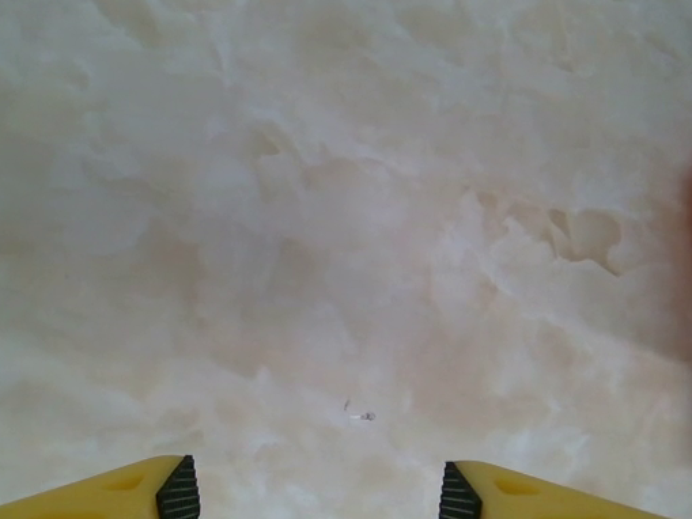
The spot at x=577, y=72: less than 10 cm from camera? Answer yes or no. no
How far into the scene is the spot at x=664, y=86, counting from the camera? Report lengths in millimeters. Close to 269 mm.
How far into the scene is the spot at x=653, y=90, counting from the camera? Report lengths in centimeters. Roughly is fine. Maybe 27 cm.
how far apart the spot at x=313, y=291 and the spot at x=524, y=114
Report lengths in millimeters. Roughly 123 mm.
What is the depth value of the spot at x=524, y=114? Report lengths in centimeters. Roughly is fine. It's roughly 24 cm from the lens.
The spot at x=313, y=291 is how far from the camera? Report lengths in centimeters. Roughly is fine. I'd say 20 cm.
